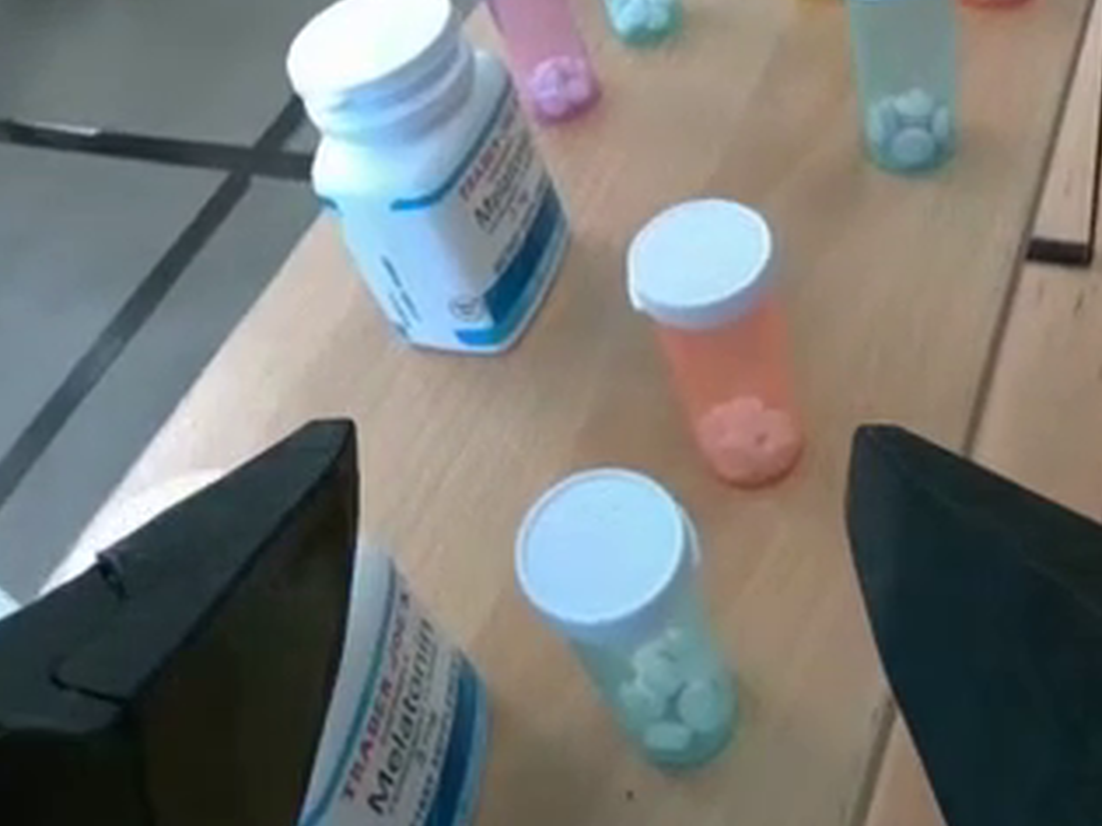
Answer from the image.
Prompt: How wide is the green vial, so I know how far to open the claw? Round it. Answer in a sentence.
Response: Edge to edge, the green vial spans 2 cm.

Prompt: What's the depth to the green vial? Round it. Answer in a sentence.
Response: The green vial has a depth from the camera of 17 cm.

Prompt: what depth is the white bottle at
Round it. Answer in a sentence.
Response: The camera depth at the white bottle is 17 cm.

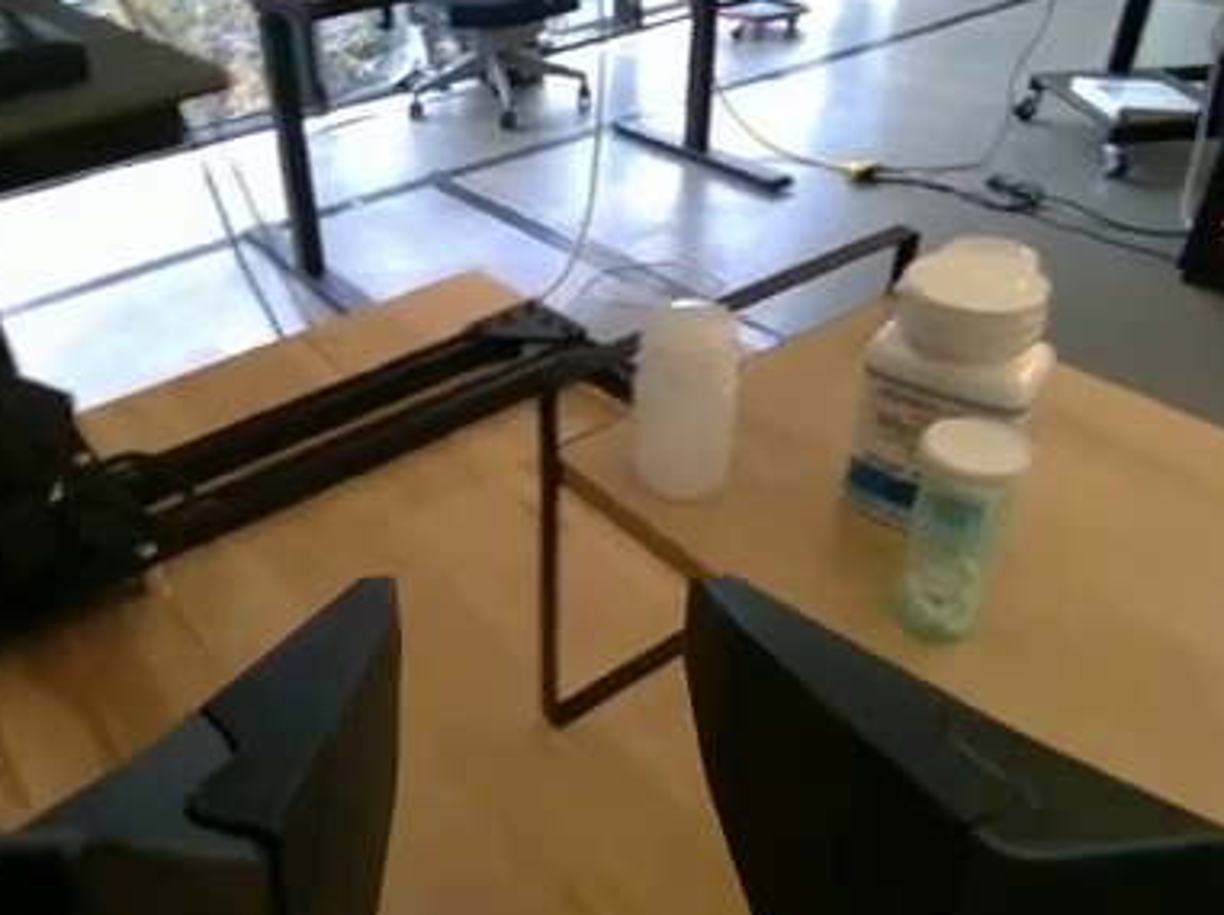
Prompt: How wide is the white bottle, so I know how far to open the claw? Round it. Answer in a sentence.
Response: Edge to edge, the white bottle spans 4 cm.

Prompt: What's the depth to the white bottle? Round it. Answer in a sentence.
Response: The white bottle has a depth from the camera of 34 cm.

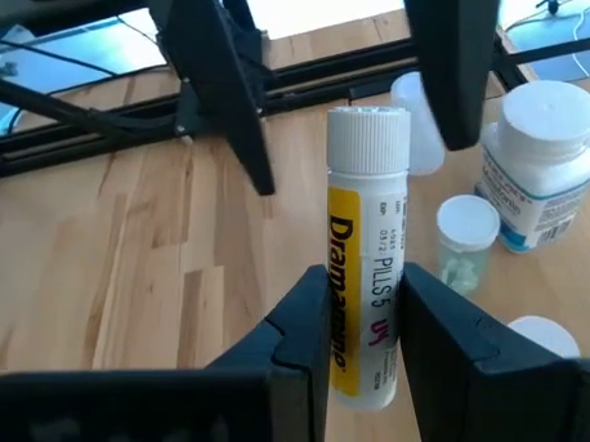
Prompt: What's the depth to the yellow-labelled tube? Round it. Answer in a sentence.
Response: The yellow-labelled tube has a depth from the camera of 9 cm.

